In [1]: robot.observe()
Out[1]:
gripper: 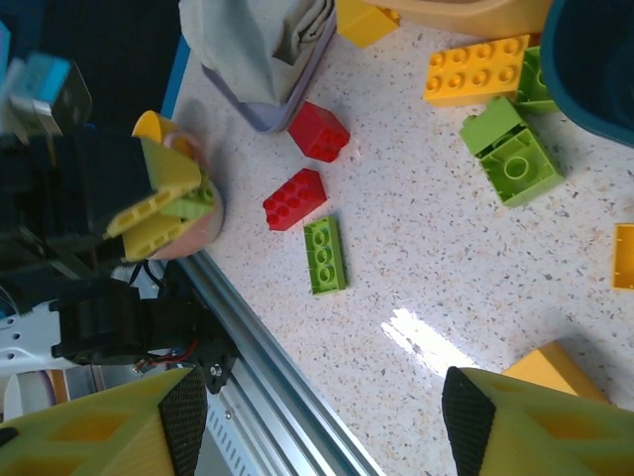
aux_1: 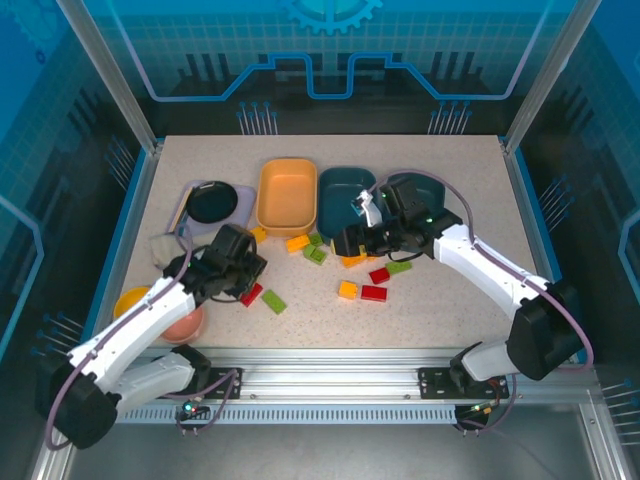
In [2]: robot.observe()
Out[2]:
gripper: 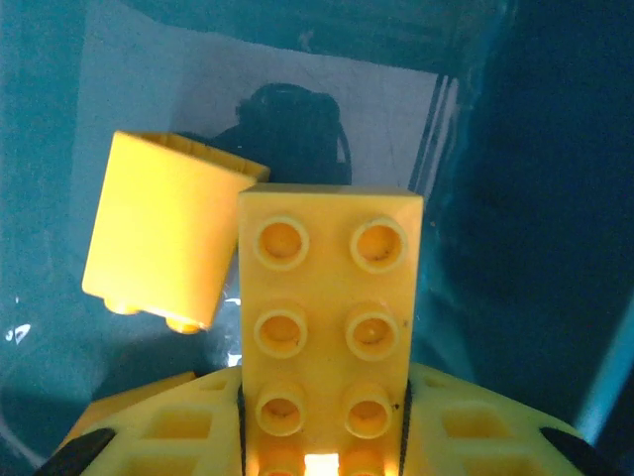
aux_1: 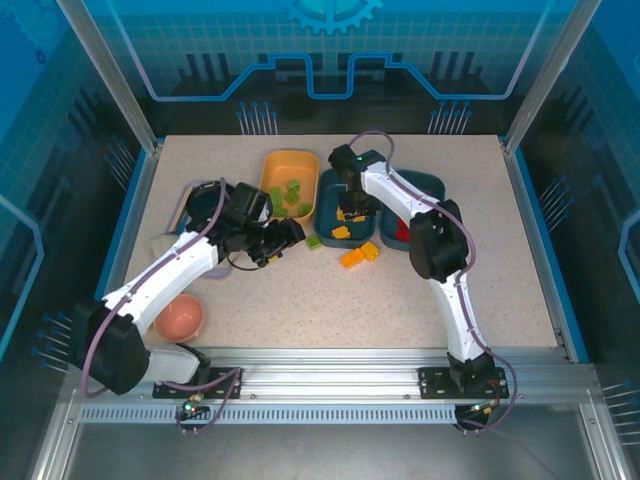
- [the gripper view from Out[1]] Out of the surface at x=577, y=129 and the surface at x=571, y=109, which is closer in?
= surface at x=571, y=109
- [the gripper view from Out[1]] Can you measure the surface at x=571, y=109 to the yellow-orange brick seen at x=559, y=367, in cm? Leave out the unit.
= 12
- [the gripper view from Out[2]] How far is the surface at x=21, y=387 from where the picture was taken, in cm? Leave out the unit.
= 13
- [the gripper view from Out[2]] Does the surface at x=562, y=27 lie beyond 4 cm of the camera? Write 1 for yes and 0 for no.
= 1
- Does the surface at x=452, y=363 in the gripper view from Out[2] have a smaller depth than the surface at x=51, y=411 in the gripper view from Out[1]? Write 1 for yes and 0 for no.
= 0
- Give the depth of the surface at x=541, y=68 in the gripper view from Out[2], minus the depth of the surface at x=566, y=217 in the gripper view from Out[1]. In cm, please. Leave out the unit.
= -12
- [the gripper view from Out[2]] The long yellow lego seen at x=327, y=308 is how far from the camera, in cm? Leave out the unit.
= 7
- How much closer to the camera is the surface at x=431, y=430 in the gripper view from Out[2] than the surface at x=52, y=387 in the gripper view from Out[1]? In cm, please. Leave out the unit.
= 52
